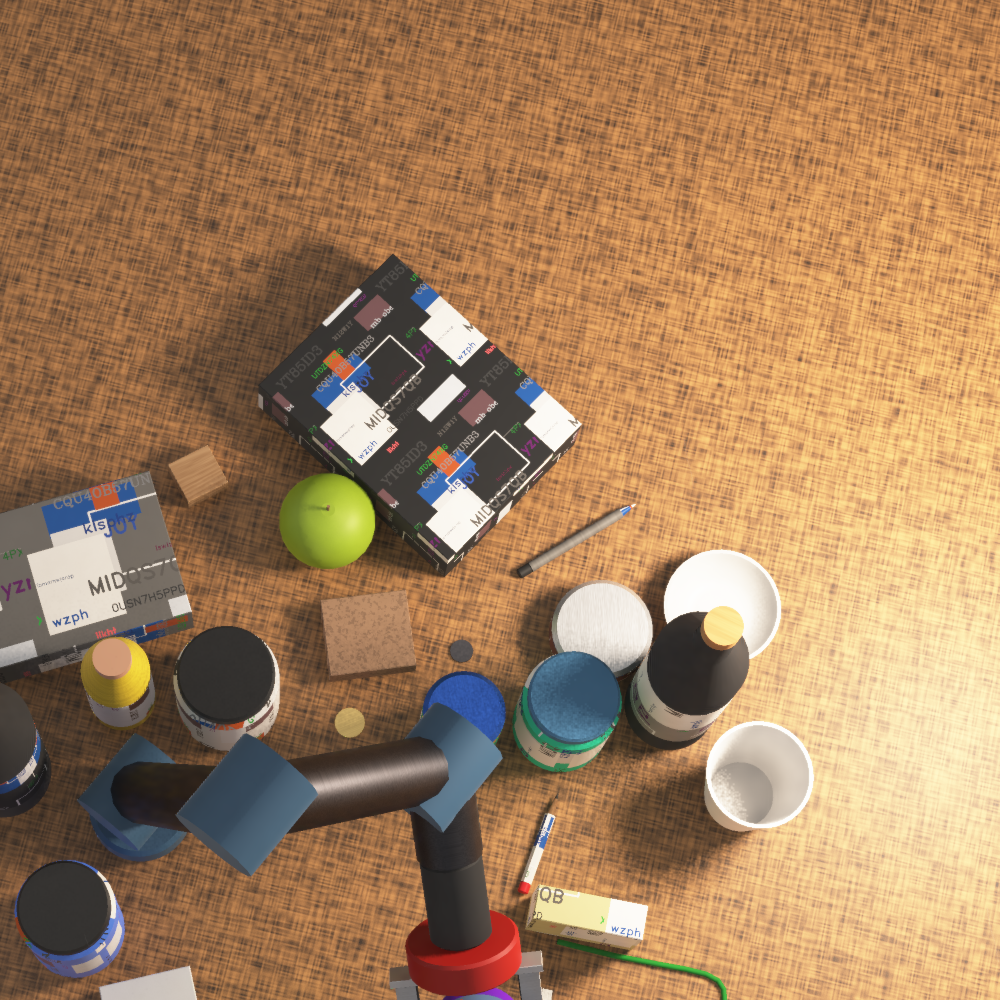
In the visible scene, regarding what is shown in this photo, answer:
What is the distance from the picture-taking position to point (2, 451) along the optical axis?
7.759 ft

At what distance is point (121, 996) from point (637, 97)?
0.909 m

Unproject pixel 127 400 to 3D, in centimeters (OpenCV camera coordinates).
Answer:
(-31.9, -8.5, 238.5)

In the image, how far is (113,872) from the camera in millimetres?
2277

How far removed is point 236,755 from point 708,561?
0.678m

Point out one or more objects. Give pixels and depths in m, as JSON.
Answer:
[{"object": "bottle", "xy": [688, 678], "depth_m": 2.138}, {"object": "block", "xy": [198, 476], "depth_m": 2.353}]

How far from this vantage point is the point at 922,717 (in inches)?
93.07

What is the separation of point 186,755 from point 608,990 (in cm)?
39.7

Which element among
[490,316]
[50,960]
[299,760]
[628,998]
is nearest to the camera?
[299,760]

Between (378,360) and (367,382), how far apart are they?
2.2cm

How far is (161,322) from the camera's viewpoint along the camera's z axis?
7.895ft

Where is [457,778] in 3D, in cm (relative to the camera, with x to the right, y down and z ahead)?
(-3.0, 19.5, 195.1)

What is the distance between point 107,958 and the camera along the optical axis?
7.276 feet

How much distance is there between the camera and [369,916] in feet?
7.492

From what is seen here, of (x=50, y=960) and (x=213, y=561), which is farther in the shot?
(x=213, y=561)

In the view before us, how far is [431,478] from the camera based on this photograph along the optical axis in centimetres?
232.4

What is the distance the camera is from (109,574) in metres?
2.284

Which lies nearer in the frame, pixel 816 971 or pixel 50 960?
pixel 50 960
